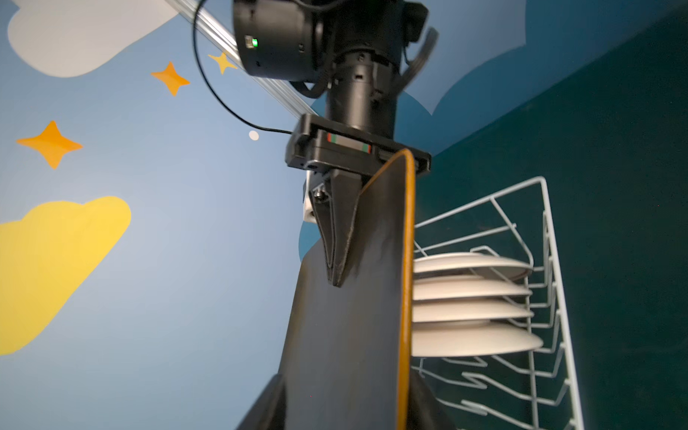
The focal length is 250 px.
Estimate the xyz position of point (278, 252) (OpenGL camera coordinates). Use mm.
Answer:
(-161, -91, -607)

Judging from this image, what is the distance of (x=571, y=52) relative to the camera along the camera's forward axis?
1.676ft

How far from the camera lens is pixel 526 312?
8.59 inches

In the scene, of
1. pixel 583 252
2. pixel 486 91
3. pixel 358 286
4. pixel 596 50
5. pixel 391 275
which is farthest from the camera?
pixel 486 91

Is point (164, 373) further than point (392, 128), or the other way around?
point (164, 373)

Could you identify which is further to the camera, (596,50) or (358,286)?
(596,50)

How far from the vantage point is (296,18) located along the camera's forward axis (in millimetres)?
179

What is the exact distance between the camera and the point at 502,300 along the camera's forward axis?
0.230 m

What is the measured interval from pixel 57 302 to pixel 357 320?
0.514 meters

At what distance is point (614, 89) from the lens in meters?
0.424

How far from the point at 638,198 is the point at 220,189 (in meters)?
0.691

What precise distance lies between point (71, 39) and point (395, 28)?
2.156 feet

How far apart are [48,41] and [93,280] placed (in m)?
0.412

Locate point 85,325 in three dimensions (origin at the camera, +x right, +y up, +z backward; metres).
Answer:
(-0.409, -0.162, -0.376)

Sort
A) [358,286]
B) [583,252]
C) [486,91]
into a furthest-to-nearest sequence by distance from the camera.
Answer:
[486,91] → [583,252] → [358,286]

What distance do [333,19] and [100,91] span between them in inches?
21.80

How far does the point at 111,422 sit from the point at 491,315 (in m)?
0.557

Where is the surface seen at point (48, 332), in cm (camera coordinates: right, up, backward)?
(-44.0, -16.2, -35.1)

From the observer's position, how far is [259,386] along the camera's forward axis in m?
0.492

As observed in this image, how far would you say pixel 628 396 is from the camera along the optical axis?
22.0cm

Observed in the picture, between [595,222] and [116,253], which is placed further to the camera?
[116,253]

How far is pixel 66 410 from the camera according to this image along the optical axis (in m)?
0.334

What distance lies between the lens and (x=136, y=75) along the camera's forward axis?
0.545 m
